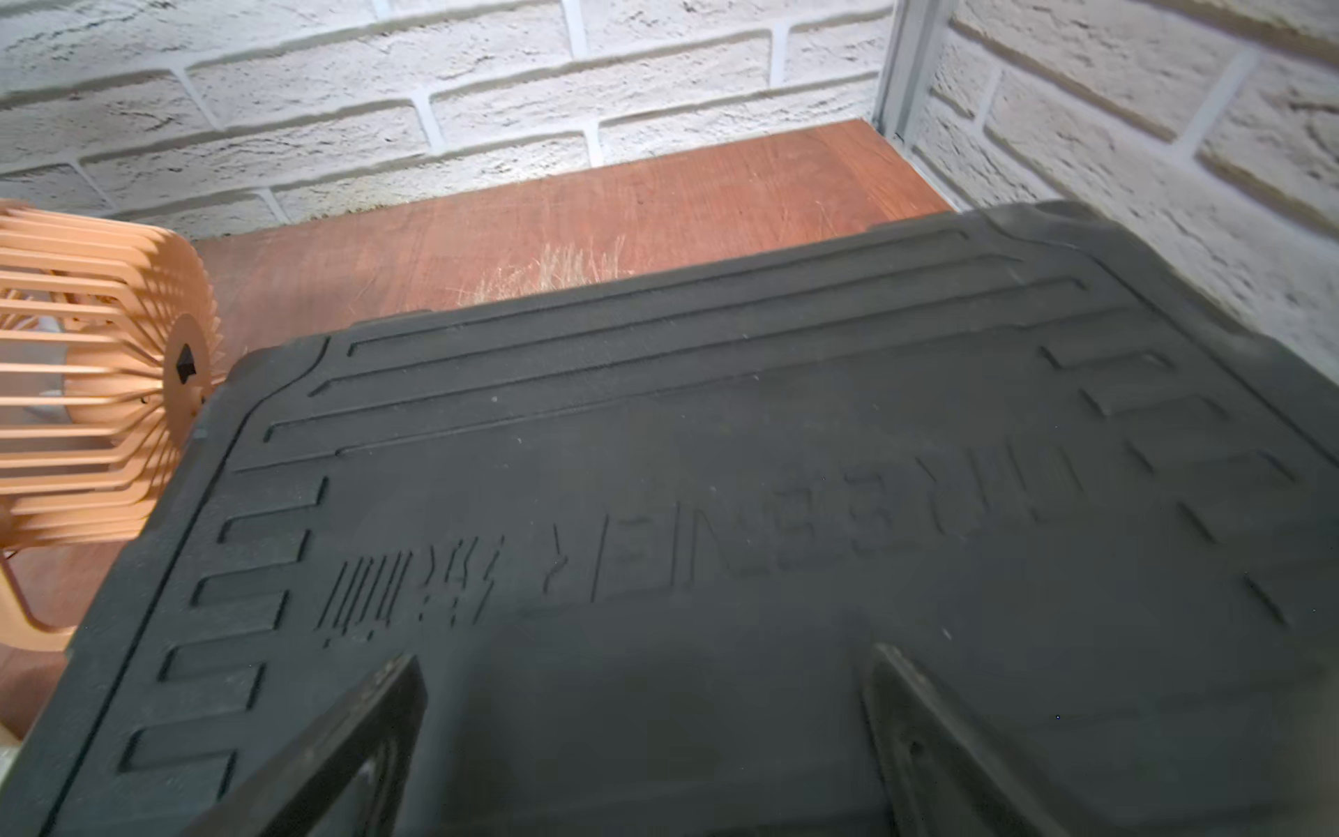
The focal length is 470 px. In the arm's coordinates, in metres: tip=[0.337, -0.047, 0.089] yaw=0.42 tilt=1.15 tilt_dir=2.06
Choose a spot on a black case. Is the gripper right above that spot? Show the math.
Black case: pixel (722, 471)
Where the gripper would land: (657, 689)
Offset right in the image ≈ 0.019 m
Offset up in the image ≈ 0.051 m
Image right, in the arm's axes = (cos(yaw), sin(yaw)) = (cos(0.42), sin(0.42)) = (0.913, 0.408)
Image up, in the arm's axes = (-sin(yaw), cos(yaw)) = (-0.408, 0.913)
Move = offset right * image right + offset up * image up = 0.019 * (0.913, 0.408) + 0.051 * (-0.408, 0.913) = (-0.003, 0.054) m
Goal = tip + move = (0.337, -0.047) + (-0.003, 0.054) = (0.334, 0.007) m
Length of the move = sqrt((-0.003)^2 + 0.054^2) = 0.054 m
Lined up (within 0.02 m)? 0.054 >= 0.02, so no
